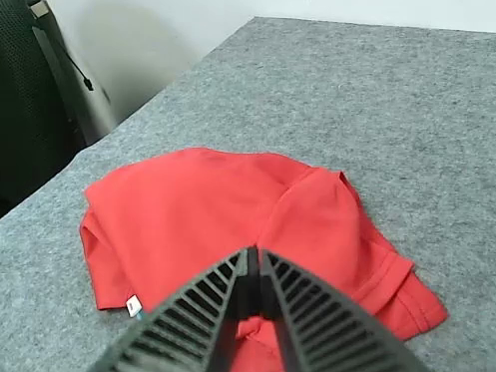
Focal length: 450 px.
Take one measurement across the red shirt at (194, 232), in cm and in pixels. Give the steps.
True size ≈ 23.0 cm
Endpoints: (83, 221), (396, 252)
Size in pixels = √((396 - 83)² + (252 - 221)²) = 315 px
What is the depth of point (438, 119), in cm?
38.4
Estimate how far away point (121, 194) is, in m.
0.322
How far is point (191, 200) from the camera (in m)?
0.296
